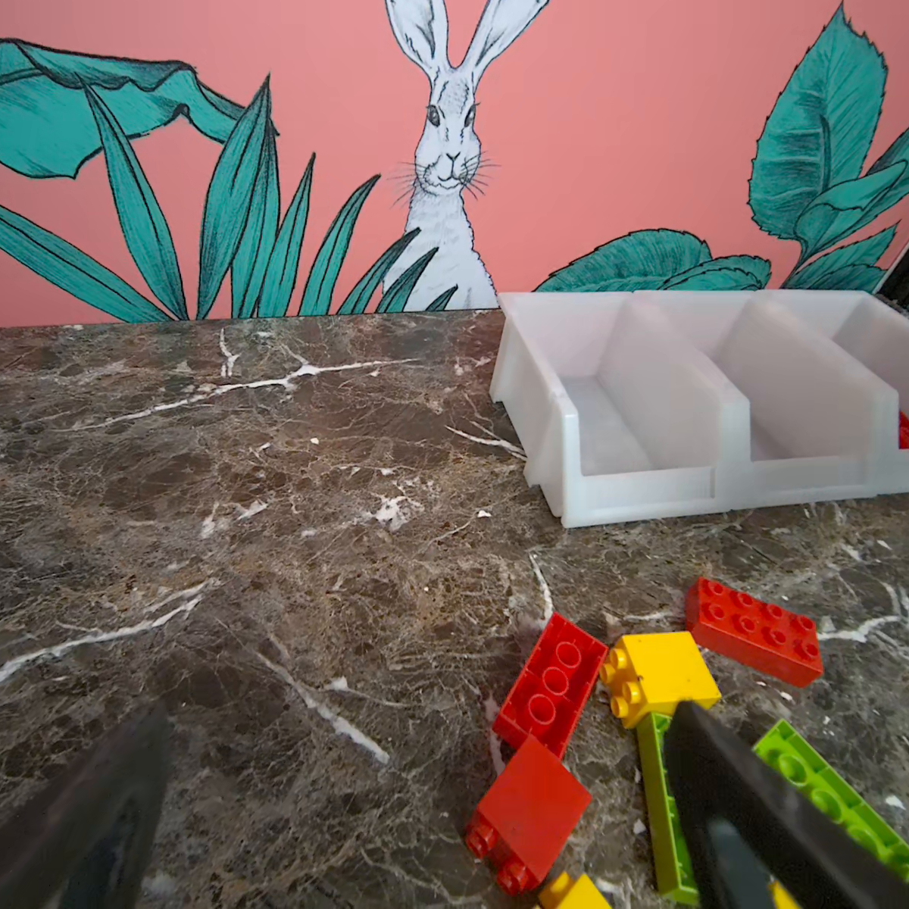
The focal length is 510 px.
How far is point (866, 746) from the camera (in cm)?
26.7
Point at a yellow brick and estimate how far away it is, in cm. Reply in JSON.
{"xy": [656, 673], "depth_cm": 25.1}
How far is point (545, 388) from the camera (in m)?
0.325
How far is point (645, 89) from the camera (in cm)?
48.2
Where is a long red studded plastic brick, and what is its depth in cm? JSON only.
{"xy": [747, 629], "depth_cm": 28.6}
